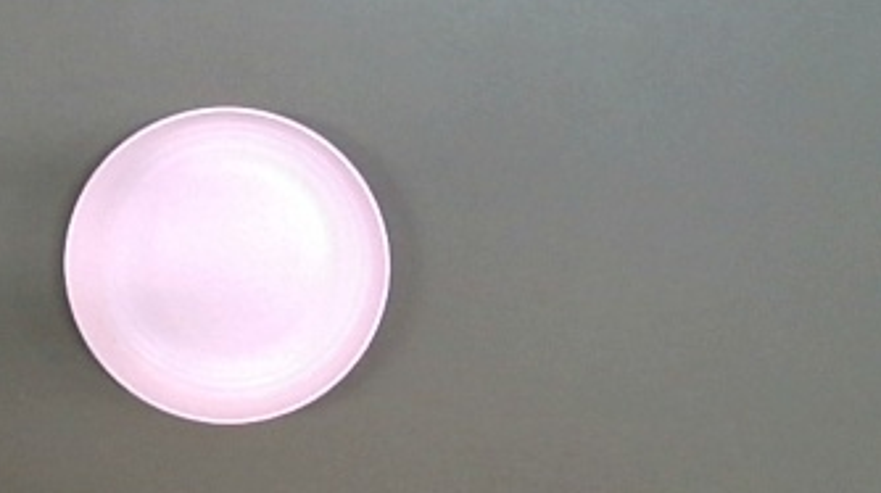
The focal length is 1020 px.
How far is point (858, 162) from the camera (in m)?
0.634
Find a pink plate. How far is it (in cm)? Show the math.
Pixel: (228, 249)
Endpoints: (64, 266), (389, 266)
Apparent size = 389 - 64 = 325 px
True size ≈ 19.8 cm
Depth = focal length * true size / apparent size = 1020 * 19.8 / 325 = 62.1 cm
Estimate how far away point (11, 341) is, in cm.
65.2
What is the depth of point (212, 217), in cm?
63.2
